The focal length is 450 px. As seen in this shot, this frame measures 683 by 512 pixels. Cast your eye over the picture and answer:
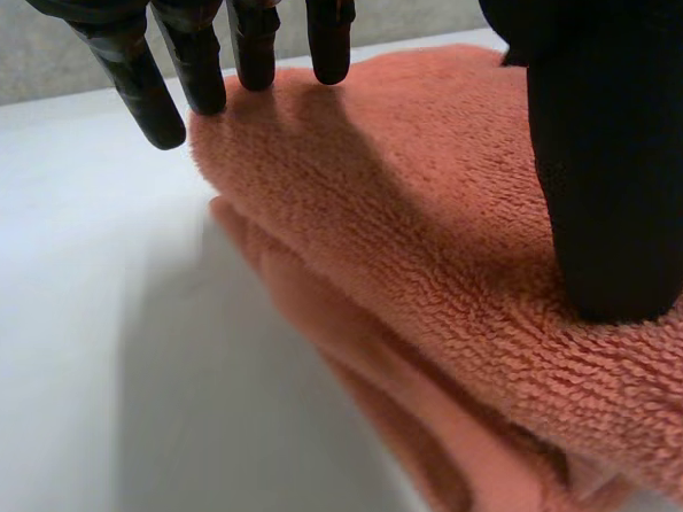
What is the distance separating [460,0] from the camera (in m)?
0.68

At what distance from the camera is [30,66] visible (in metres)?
0.55

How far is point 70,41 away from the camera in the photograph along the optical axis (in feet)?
1.81

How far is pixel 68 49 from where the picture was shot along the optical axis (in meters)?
0.56

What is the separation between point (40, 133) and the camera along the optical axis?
1.448 feet

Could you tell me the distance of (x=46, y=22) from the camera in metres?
0.54

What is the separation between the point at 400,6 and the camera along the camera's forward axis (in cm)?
65.4

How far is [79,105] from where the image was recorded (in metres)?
0.53

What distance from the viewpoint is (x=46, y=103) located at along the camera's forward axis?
0.55 meters
